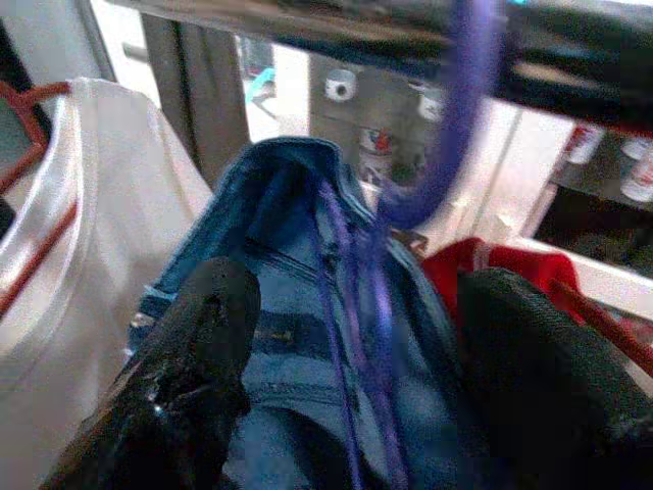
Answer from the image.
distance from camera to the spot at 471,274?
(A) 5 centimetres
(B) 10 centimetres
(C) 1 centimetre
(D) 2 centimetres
B

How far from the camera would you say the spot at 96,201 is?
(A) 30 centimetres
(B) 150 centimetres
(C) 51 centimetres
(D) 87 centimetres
A

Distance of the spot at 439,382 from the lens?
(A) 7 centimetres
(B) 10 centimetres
B

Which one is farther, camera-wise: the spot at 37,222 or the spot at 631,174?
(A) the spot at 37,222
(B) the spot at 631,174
B

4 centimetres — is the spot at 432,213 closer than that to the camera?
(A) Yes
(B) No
B

